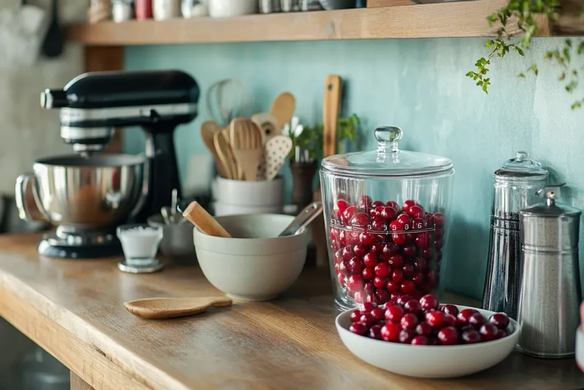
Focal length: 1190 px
<question>Width of the glass canister with lid at <386, 221> please.</question>
<answer>0.6 feet</answer>
<question>Tell me how long the white ceramic dish at <428, 354> is, end to end.</question>
<answer>0.7 feet</answer>
<question>Whats the length of the pile of cranberries at <426, 322></question>
<answer>0.6 feet</answer>
<question>Can u tell how long the metal canister at <507, 229> is</question>
<answer>0.7 feet</answer>
<question>What is the true length of the glass canister with lid at <386, 221>, not its size in pixels?</question>
<answer>0.8 feet</answer>
